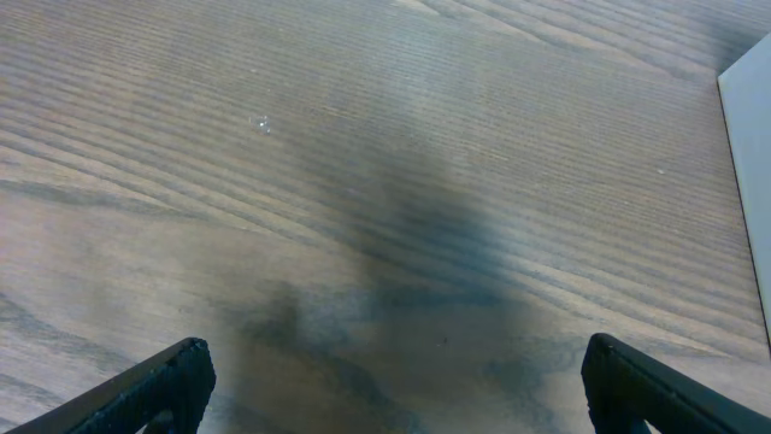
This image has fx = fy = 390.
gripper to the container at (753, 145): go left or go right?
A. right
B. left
A
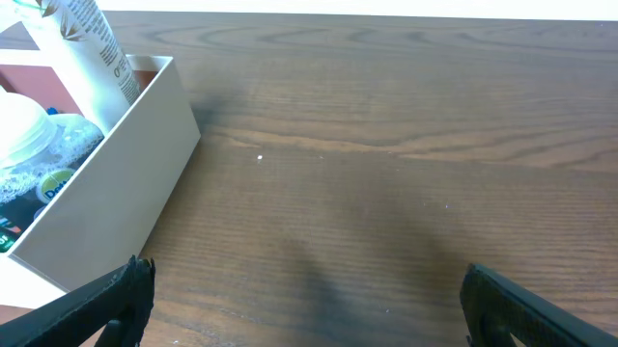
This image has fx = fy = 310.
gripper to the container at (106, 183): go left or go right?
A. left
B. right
A
